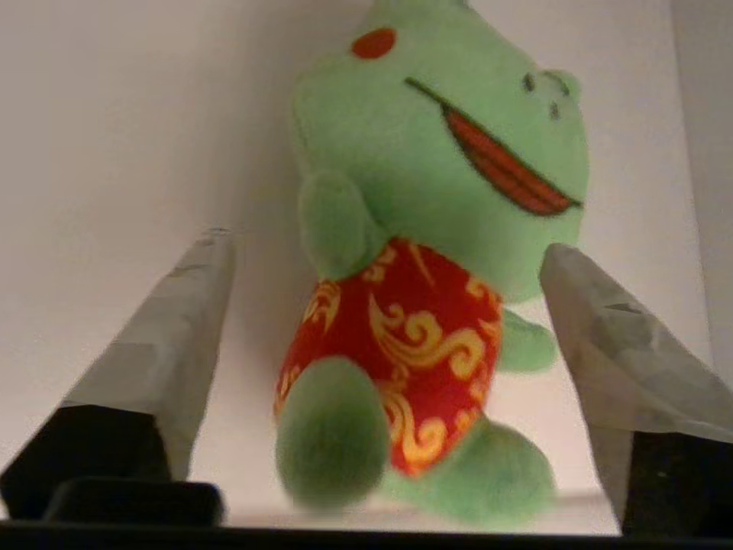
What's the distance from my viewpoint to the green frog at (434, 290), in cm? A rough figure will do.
approximately 14 cm
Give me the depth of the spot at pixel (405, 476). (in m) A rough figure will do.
approximately 0.15 m
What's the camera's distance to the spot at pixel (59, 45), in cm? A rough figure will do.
approximately 18 cm
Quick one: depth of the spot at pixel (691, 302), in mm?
approximately 282 mm
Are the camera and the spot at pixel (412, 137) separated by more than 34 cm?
no
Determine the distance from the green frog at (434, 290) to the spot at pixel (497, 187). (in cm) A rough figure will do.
approximately 4 cm
